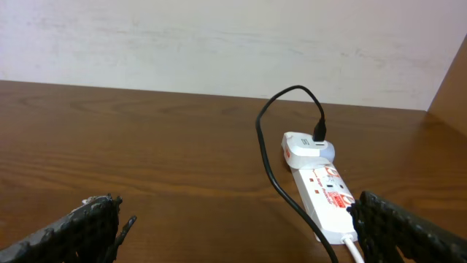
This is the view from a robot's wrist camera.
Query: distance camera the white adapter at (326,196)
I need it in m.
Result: ~0.307 m
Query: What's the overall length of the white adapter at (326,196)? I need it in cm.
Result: ~15.8 cm
